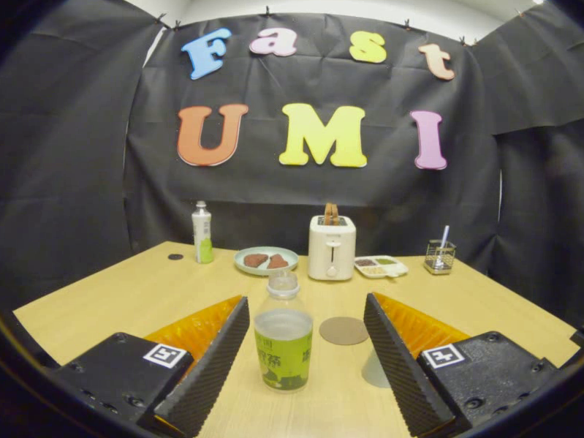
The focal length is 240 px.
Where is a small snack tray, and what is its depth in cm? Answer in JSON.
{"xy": [381, 267], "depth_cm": 65.8}
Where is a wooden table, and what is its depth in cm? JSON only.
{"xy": [122, 300], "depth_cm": 32.9}
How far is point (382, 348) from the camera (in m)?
0.093
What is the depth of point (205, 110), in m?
0.849
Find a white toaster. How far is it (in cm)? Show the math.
Location: (331, 248)
Edge pixels: (309, 247), (355, 249)
Span in the image = sqrt((355 - 309)^2 + (249 - 247)^2) = 46 px
Actual span ≈ 11.8 cm
Distance from the camera = focal length * actual span / span in the image = 240 * 11.8 / 46 = 61.6 cm
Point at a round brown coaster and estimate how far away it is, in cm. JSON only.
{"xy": [343, 330], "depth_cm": 34.9}
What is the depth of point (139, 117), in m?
0.783
